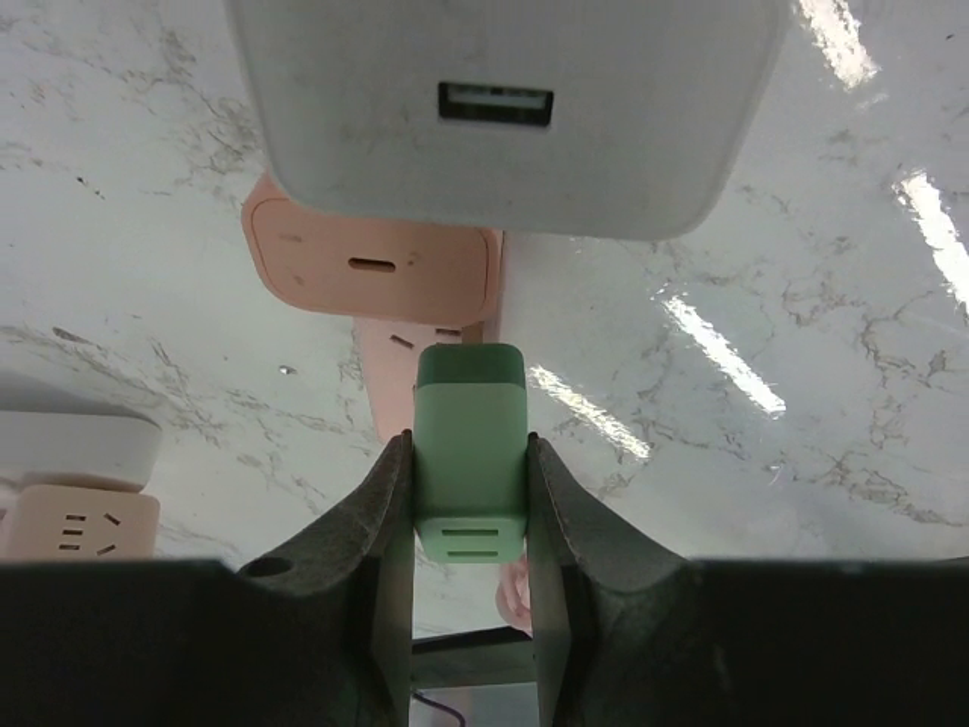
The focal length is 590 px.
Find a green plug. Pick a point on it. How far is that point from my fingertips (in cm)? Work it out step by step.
Where the fingertips would meet: at (474, 447), depth ~ 14.9 cm
Green plug: at (470, 397), depth ~ 13.8 cm
Ahead = object depth - fingertip depth = 13.8 - 14.9 = -1.1 cm
Right of the fingertips ~ -0.1 cm
Down from the fingertips ~ -1.3 cm
Straight-line distance = sqrt(ahead**2 + right**2 + down**2) = sqrt((-1.1)**2 + (-0.1)**2 + (-1.3)**2) = 1.7 cm
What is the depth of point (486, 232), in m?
0.09
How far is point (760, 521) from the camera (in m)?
0.30
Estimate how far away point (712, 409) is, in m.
0.23
